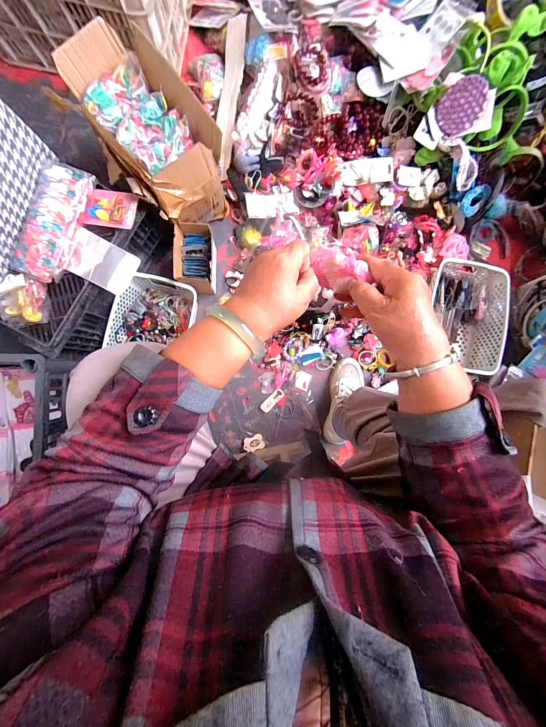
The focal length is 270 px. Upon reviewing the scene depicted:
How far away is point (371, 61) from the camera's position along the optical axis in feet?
2.25

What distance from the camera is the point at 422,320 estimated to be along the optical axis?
0.783ft

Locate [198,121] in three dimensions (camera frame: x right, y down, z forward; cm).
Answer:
(-15.5, -50.5, 56.6)

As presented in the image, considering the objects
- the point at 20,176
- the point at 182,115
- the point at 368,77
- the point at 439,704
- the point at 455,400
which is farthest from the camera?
the point at 368,77

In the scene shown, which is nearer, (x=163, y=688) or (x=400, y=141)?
(x=163, y=688)

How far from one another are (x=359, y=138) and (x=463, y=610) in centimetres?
96.5

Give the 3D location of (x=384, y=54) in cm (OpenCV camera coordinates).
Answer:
(27.3, -76.0, 66.8)

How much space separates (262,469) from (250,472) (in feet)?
0.05

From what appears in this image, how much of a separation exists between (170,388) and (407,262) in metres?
0.80

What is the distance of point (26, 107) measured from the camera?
770 millimetres

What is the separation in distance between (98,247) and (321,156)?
608mm

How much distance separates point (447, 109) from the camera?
2.119 feet

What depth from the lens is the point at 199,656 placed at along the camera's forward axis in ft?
0.50

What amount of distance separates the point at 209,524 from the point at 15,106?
3.964 ft

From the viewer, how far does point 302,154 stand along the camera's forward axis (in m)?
0.73

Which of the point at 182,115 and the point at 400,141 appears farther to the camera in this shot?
the point at 400,141

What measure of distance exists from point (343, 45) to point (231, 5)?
35.7 centimetres

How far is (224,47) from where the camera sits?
762mm

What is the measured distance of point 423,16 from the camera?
26.48 inches

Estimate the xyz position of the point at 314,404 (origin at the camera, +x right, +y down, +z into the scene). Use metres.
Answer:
(0.123, 0.122, 0.801)

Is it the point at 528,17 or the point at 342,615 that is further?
the point at 528,17

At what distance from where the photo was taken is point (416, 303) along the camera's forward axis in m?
0.24

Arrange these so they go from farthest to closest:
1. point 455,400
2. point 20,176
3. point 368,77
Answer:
point 368,77
point 20,176
point 455,400
